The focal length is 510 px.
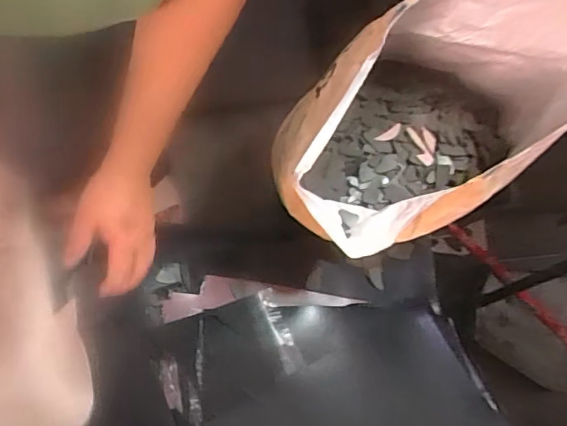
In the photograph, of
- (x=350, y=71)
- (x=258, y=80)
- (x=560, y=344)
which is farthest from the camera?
(x=258, y=80)

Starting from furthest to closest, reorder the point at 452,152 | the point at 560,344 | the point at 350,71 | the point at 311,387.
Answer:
1. the point at 560,344
2. the point at 452,152
3. the point at 311,387
4. the point at 350,71

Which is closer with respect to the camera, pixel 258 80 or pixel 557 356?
pixel 557 356

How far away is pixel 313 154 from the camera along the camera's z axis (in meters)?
0.665

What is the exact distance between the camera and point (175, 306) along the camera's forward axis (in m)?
0.835

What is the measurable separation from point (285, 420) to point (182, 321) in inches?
8.81

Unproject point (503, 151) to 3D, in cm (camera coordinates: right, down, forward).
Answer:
(33.3, -9.3, 90.0)

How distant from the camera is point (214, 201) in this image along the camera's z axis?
4.220 ft

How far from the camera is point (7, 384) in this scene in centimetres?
83.8

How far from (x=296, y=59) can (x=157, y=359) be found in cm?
85.6

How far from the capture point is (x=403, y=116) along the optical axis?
90.0cm

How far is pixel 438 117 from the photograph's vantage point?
0.924 meters

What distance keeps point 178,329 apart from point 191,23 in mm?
545

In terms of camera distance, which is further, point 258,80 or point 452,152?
point 258,80

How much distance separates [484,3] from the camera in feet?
2.669

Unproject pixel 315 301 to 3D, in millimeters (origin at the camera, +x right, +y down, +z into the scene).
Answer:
(47, 156, 911)

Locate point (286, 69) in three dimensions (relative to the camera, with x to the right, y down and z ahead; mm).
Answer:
(-6, -361, 1348)

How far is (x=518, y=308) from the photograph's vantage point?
1.309 meters

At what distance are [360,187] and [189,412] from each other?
0.450 m

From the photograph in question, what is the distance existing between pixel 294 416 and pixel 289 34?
961 millimetres

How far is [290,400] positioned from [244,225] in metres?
0.499

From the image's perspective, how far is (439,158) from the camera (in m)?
0.898
